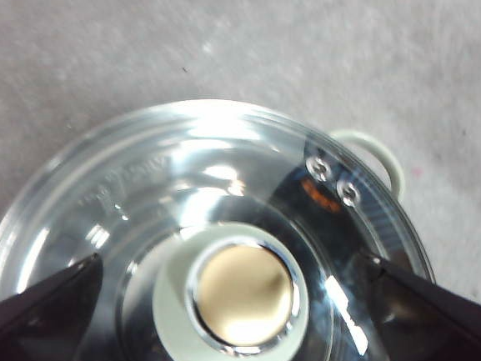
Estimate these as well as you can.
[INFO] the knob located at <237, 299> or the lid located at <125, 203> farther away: lid
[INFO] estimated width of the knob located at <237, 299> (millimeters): 39
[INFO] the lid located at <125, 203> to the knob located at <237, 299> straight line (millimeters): 130
